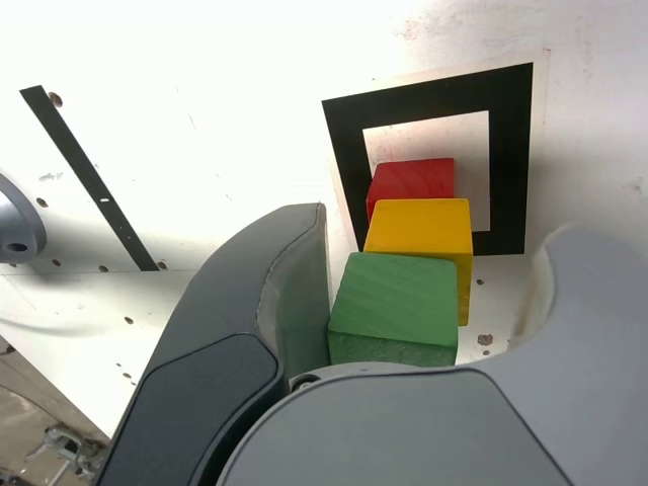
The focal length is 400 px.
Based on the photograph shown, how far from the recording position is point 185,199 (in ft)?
0.878

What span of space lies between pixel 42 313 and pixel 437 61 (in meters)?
0.452

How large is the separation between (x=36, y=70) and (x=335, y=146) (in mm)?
185

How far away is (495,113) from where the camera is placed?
0.186 metres

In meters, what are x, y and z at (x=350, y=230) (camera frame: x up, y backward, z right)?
(0.008, -0.249, 0.019)

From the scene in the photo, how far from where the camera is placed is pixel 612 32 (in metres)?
0.157

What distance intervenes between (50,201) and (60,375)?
0.314 meters

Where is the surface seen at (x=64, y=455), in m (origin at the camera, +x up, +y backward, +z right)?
(-1.543, -2.856, -1.872)

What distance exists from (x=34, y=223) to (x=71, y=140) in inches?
3.92

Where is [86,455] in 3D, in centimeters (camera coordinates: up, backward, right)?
(-153.8, -284.5, -170.4)

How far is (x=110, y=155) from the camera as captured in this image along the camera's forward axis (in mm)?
260

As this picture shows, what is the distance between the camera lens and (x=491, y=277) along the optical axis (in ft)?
0.805

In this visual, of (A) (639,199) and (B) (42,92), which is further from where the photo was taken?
(B) (42,92)

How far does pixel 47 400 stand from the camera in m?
2.635

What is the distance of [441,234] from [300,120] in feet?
0.342

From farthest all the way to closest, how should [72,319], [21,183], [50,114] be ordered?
[72,319]
[21,183]
[50,114]

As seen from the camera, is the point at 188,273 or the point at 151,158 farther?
the point at 188,273

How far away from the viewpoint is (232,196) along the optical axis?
257 mm

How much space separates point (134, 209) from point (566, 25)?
0.275 m

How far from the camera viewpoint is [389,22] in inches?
6.86

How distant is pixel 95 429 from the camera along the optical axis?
9.038 ft

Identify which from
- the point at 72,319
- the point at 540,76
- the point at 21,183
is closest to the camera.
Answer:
the point at 540,76

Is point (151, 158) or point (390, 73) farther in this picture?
point (151, 158)
